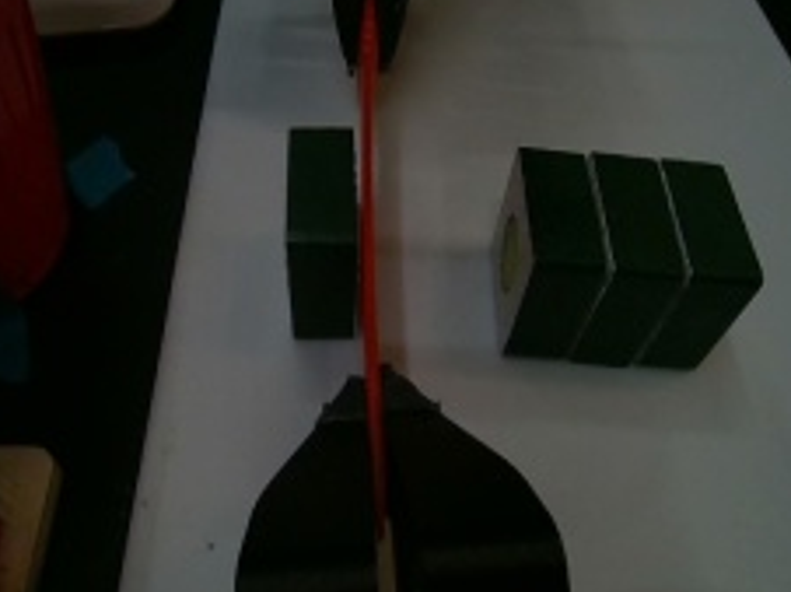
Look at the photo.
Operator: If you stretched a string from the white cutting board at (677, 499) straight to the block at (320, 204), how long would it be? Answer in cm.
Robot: Around 13.0 centimetres, point to point.
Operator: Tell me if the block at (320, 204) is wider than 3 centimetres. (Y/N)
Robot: N
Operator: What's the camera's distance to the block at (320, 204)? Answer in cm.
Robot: Looks like 15.7 centimetres.
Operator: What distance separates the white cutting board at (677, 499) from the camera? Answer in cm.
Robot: Around 16.7 centimetres.
